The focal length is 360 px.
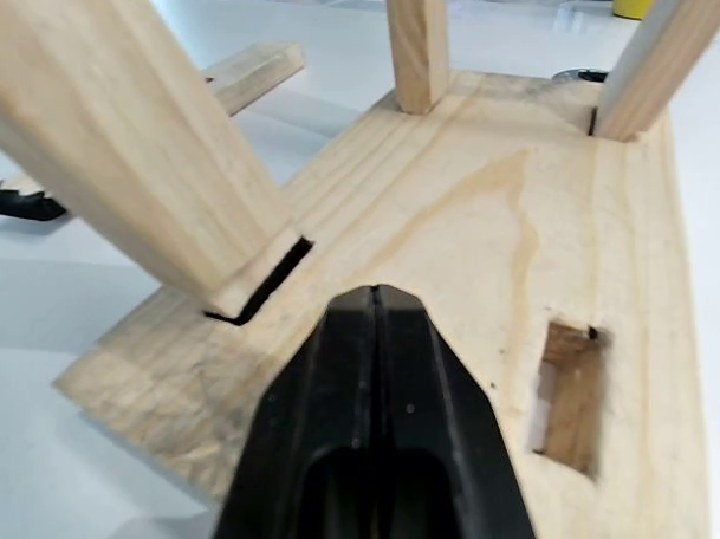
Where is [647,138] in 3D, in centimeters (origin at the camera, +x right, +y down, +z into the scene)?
(11.9, -5.4, 15.0)

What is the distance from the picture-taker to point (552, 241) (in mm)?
116

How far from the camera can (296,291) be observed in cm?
10.6

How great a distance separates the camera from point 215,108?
0.08 meters

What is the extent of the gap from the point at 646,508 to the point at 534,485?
0.02 metres

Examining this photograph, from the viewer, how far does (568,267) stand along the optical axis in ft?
0.35

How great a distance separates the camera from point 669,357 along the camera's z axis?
3.40 inches

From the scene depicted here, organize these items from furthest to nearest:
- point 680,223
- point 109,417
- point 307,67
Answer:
1. point 307,67
2. point 680,223
3. point 109,417

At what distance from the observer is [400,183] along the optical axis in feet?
0.47

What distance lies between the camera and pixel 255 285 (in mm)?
102

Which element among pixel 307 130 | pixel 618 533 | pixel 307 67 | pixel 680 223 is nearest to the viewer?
pixel 618 533

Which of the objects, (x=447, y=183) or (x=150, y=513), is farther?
(x=447, y=183)

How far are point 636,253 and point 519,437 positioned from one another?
7.1 centimetres

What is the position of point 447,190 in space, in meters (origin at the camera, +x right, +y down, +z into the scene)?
(0.033, -0.030, 0.137)

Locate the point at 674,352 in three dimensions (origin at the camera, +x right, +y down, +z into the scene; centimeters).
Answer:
(7.8, 2.1, 8.7)

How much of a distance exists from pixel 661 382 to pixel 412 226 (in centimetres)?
8.0

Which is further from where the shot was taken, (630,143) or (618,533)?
(630,143)

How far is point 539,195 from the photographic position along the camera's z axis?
0.13 metres

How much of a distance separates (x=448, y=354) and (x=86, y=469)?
9.8cm

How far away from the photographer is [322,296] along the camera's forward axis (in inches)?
4.15

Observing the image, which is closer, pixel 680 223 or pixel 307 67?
pixel 680 223

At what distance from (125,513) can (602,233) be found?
155 millimetres

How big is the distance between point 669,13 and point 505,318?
0.12m
